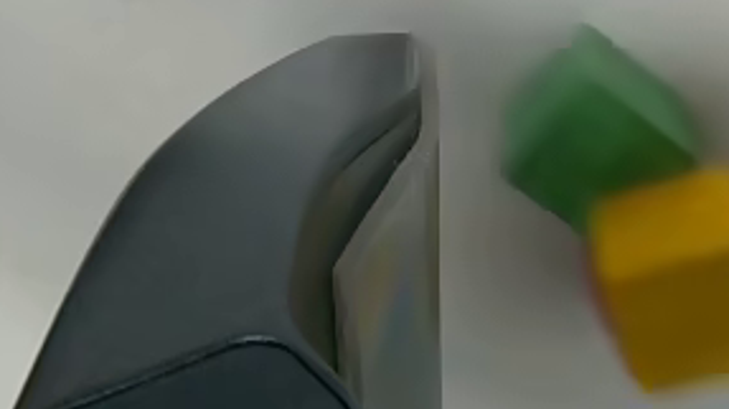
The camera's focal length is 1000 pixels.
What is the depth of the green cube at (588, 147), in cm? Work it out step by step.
Real size ≈ 5.1 cm
Opposite edges: (542, 206), (650, 71)
Size in the image = √((650 − 542)² + (206 − 71)²) = 173 px
Depth = focal length × real size / size in the image = 1000 × 5.1 / 173 = 29.5 cm
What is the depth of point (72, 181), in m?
0.34
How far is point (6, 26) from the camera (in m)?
0.31
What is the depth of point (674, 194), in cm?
26.9
